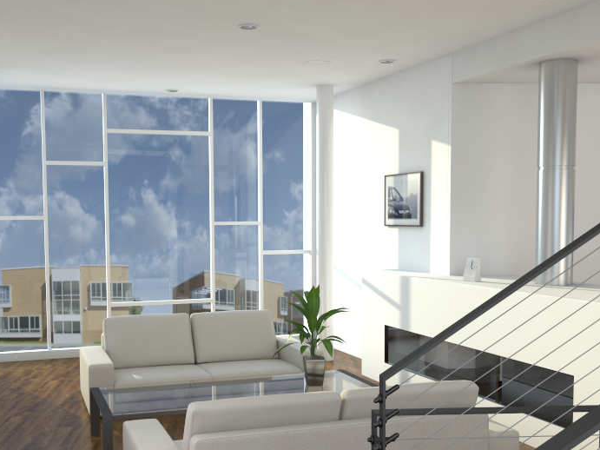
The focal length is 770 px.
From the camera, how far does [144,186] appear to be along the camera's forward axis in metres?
7.20

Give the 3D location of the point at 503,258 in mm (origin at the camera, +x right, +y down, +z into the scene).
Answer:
(1456, 244, 5606)

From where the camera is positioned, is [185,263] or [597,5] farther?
[185,263]

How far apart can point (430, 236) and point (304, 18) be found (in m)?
2.05

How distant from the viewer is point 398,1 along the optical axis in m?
4.19

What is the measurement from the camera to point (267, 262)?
25.2 feet

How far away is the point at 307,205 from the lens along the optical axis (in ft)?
25.7

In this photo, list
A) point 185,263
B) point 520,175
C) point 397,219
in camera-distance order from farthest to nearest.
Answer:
point 185,263
point 397,219
point 520,175

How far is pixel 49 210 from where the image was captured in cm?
688

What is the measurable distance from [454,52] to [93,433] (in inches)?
138

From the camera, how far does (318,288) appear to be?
4.46m

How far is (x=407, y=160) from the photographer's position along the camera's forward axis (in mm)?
6114

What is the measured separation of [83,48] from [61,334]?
9.53 ft

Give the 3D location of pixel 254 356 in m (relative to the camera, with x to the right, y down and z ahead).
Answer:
(-0.33, 0.97, 5.62)

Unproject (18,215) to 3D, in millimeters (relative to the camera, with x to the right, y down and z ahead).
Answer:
(-2513, -83, 6779)

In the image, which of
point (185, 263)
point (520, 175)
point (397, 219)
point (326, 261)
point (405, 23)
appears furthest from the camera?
point (185, 263)

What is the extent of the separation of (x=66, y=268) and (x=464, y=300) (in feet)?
12.5

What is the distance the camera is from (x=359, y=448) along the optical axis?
3.04m

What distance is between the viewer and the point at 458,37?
16.6 feet

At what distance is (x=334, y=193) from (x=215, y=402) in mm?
4621

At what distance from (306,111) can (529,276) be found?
19.2 feet

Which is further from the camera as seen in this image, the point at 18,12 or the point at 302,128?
the point at 302,128

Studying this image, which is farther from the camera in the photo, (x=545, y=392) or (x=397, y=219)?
(x=397, y=219)
